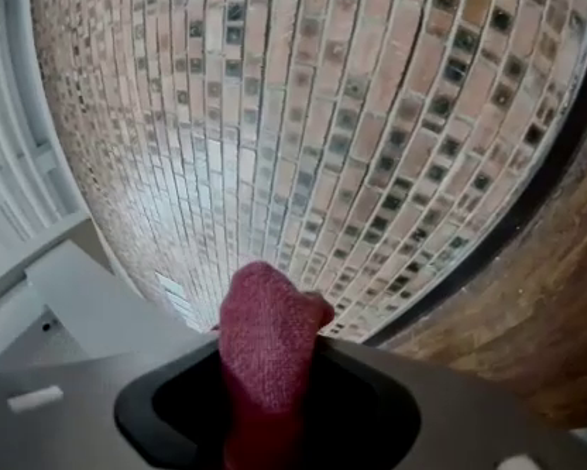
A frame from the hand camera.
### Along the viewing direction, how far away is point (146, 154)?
About 73.9 cm from the camera.

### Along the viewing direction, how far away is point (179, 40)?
About 41.1 cm from the camera.

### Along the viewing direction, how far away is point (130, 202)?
About 102.9 cm from the camera.

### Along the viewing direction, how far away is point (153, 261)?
About 146.4 cm from the camera.

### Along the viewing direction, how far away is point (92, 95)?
About 60.4 cm from the camera.

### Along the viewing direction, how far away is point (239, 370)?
About 7.8 cm from the camera.

